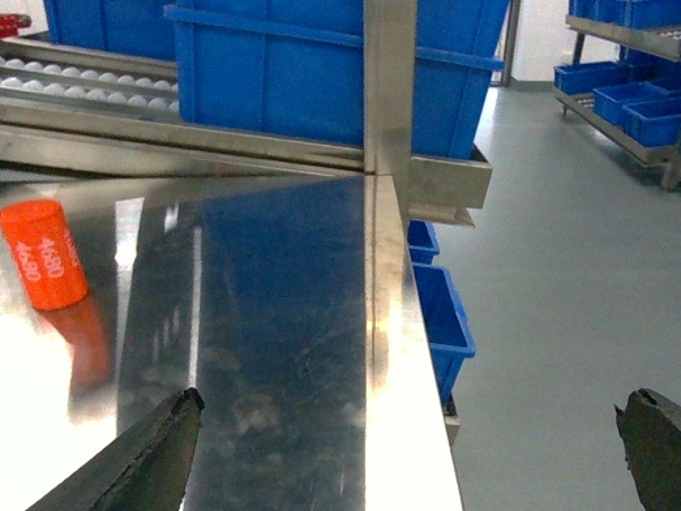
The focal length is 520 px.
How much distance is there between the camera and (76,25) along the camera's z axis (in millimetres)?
1182

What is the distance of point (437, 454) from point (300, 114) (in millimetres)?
611

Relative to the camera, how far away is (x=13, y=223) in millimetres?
412

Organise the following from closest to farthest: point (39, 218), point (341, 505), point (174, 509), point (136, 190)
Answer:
point (174, 509) → point (341, 505) → point (39, 218) → point (136, 190)

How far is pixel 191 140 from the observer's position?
770 millimetres

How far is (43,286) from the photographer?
0.435 metres

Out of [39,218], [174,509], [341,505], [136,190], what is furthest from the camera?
[136,190]

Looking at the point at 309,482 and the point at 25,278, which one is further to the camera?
the point at 25,278

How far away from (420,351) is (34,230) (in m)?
0.313

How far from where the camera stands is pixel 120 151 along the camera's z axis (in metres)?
0.753

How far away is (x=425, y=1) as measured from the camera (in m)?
0.714

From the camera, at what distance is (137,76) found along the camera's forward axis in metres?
1.153

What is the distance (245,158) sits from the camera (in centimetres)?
77.4

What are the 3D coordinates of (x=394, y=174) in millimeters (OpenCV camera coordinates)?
(76, -114, 736)

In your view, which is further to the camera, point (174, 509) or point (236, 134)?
point (236, 134)

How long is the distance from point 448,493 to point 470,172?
59.4 cm

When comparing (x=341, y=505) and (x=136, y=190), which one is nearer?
(x=341, y=505)

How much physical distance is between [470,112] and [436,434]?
0.586 meters

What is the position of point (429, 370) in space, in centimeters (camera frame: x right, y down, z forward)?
(6.3, 8.2, 36.4)

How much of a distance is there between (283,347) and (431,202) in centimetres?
48.4

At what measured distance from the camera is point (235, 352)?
0.389 meters

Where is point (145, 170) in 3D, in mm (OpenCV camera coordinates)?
(-280, -122, 767)

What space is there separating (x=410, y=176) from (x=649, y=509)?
732 millimetres
